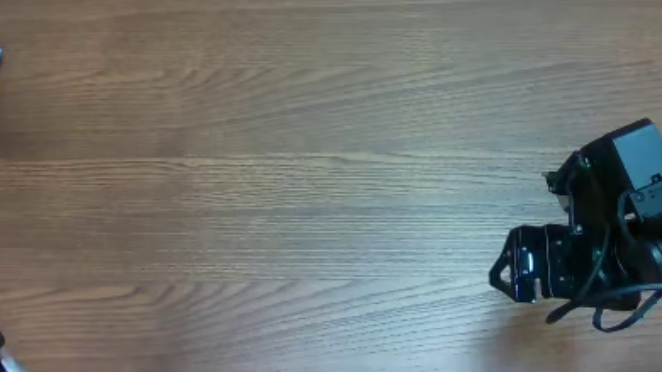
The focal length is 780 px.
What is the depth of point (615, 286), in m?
0.642
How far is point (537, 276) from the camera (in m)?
0.678
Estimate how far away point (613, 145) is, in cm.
59.3
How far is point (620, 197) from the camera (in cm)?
60.4
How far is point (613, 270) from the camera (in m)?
0.632
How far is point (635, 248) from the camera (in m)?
0.547
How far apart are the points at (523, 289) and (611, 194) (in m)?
0.122
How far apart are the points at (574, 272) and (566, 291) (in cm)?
1.8
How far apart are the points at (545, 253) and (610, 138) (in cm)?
12.5
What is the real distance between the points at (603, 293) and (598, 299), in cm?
1.6
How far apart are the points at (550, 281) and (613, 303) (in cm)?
7.5
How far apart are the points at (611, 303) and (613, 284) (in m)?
0.056
